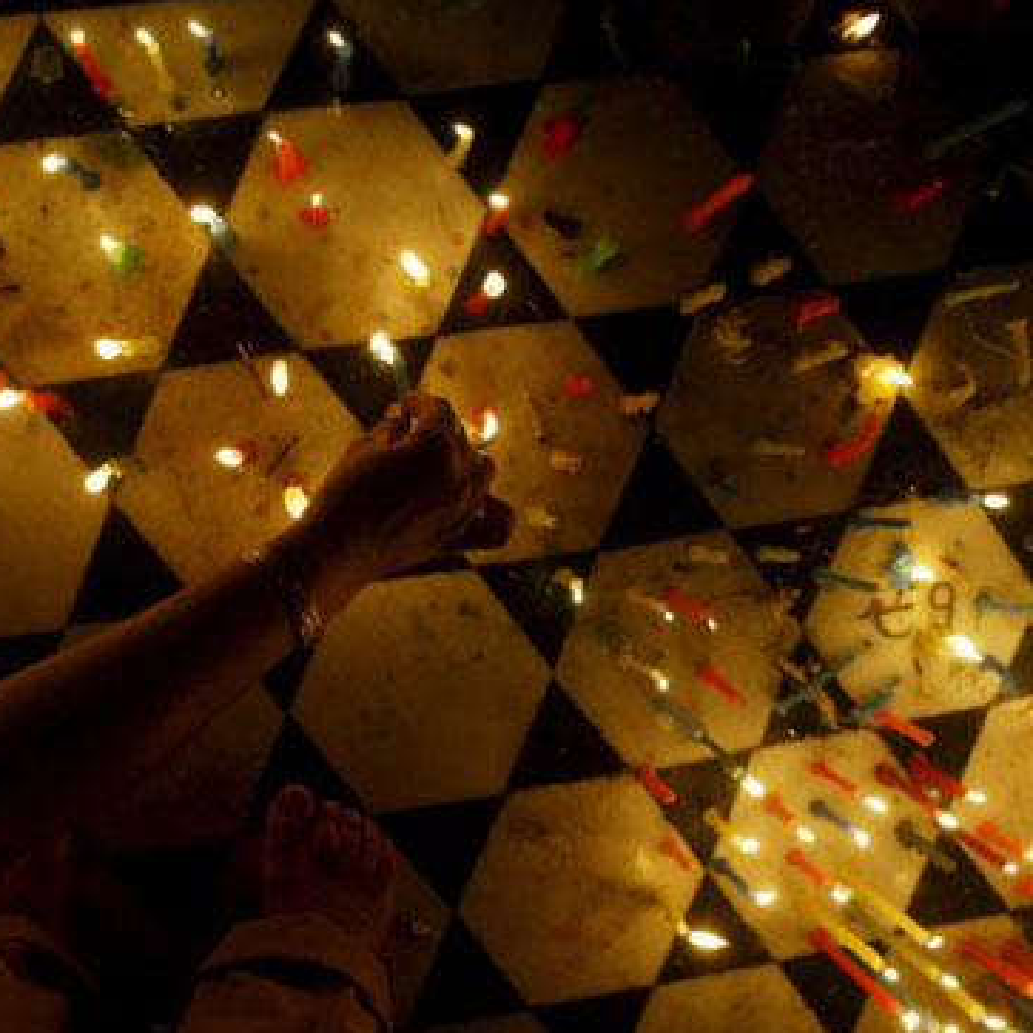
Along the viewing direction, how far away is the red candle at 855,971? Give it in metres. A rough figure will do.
Roughly 0.66m.
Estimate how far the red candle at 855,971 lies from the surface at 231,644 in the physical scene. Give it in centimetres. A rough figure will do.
My estimate is 45cm.
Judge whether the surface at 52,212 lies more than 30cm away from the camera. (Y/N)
Y
